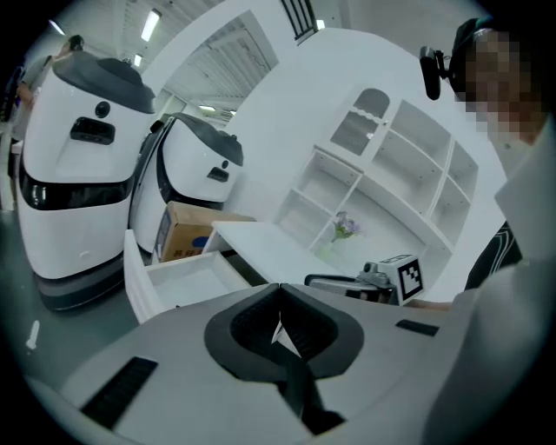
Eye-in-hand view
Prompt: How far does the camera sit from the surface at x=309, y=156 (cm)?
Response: 66.6 centimeters

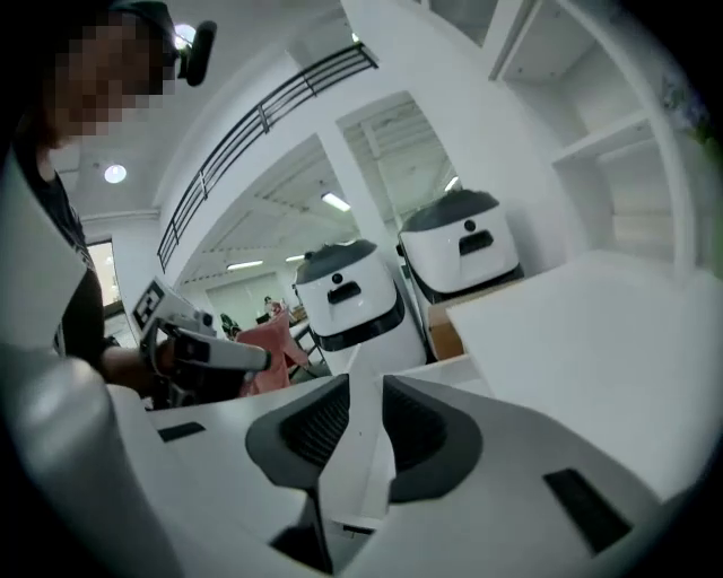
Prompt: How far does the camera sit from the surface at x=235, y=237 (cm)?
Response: 310.2 centimeters

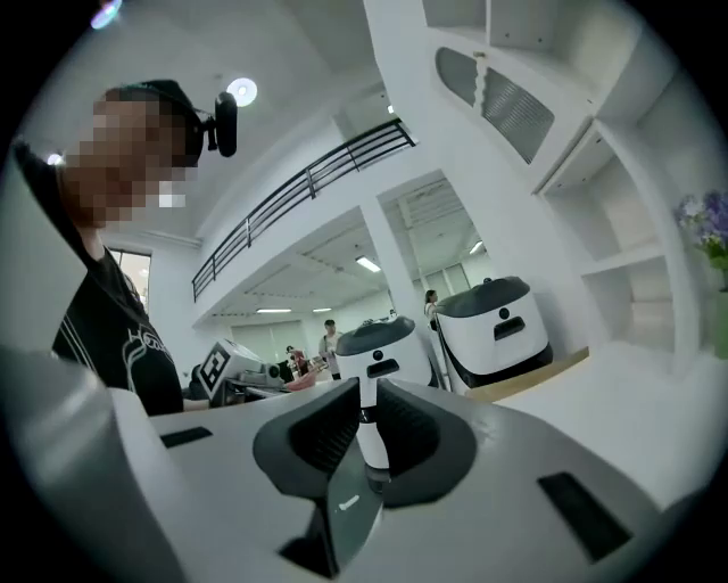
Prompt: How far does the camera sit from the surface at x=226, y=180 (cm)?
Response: 271.9 centimeters

